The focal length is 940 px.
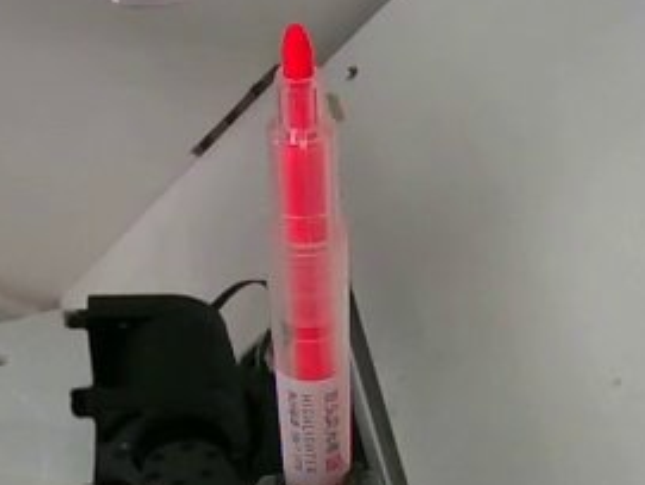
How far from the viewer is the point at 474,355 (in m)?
0.45

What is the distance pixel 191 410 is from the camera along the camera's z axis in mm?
391

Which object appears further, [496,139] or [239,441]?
[496,139]

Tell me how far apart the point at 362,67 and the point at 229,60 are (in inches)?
3.98

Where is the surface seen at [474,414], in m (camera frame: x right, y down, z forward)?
(0.072, 0.081, 0.434)

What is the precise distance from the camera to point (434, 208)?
0.51 metres

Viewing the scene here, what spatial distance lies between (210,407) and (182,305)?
5.4cm

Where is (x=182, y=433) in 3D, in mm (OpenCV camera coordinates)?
(-59, 80, 388)

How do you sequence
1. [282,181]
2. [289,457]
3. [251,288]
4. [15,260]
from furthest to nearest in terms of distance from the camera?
[15,260], [251,288], [289,457], [282,181]

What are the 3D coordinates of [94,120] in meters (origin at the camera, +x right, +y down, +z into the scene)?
(-0.158, -0.083, 0.674)

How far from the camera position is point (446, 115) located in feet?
1.77

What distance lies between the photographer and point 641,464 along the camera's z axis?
362mm

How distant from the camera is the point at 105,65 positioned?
25.49 inches

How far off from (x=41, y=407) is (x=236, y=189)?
0.31 m

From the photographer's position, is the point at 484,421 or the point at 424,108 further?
the point at 424,108

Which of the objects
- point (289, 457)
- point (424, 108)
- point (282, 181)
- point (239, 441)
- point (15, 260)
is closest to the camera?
point (282, 181)

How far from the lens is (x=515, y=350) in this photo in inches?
17.03

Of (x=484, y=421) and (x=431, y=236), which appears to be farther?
(x=431, y=236)

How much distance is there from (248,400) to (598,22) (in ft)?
0.84

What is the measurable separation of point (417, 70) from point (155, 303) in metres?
0.24

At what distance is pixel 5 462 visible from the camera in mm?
384

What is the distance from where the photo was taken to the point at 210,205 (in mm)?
681
